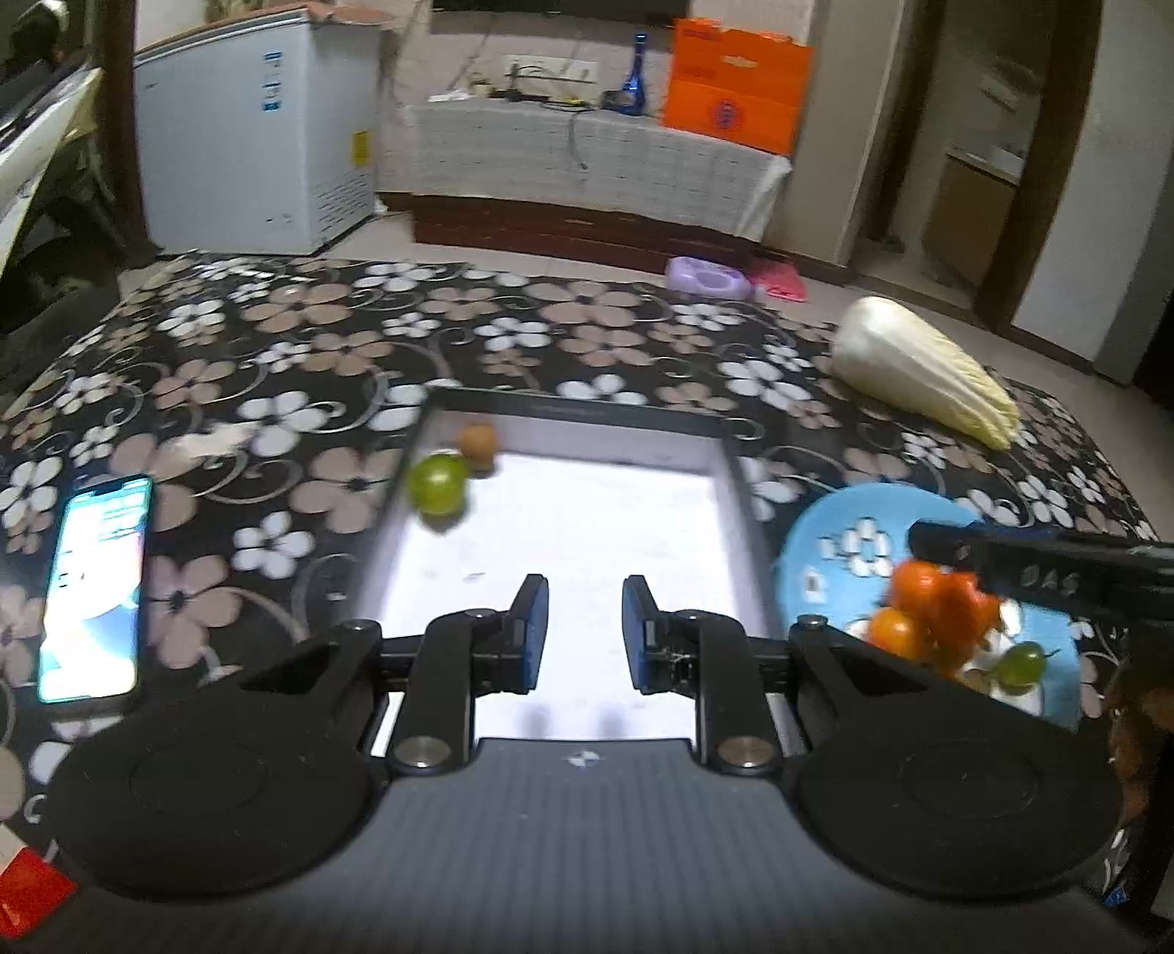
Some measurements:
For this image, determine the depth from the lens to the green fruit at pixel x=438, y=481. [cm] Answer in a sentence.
The green fruit at pixel x=438, y=481 is at a depth of 26.6 cm.
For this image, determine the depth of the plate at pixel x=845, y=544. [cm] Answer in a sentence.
The plate at pixel x=845, y=544 is at a depth of 28.8 cm.
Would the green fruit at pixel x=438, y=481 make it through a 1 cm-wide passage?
Nope.
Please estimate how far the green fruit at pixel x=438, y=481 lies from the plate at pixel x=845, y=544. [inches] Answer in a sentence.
The real-world distance between the green fruit at pixel x=438, y=481 and the plate at pixel x=845, y=544 is approximately 8.9 in.
